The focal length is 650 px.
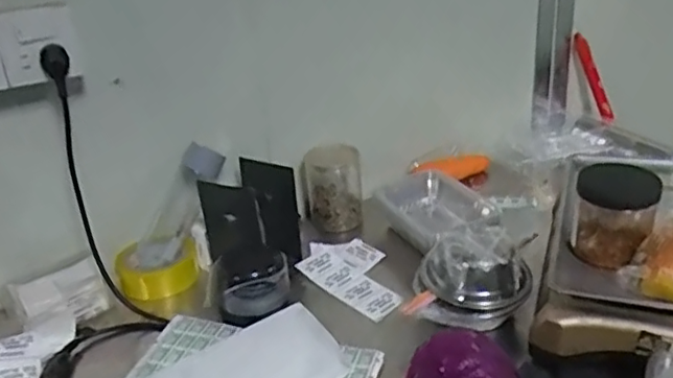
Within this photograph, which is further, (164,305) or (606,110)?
(606,110)

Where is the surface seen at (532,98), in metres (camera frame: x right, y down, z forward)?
(0.373, -0.172, 1.230)

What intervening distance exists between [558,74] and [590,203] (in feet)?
1.924

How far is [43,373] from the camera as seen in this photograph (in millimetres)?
755

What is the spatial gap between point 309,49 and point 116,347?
26.56 inches

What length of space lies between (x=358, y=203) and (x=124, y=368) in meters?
0.438

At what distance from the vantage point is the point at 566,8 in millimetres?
1197

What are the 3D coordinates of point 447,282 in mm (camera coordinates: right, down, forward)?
(138, 116, 804)

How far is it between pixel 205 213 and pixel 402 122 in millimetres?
703

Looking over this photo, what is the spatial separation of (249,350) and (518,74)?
30.59 inches

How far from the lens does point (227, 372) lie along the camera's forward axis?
0.716m

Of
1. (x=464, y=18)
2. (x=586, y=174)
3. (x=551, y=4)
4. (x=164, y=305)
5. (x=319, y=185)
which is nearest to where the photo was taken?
(x=586, y=174)

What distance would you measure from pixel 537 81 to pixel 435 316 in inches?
25.35

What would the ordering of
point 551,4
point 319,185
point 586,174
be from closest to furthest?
point 586,174, point 319,185, point 551,4

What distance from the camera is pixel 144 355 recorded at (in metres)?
0.768

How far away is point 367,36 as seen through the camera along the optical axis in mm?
1322

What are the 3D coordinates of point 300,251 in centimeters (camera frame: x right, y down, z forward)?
(-5.3, 9.1, 95.1)

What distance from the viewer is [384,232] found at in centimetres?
103.2

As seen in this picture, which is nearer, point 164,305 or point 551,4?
point 164,305

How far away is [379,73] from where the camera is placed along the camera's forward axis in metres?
1.394

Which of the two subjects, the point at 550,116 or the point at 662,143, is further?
the point at 662,143

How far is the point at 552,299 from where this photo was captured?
2.359 ft

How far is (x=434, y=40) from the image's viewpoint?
4.592 ft
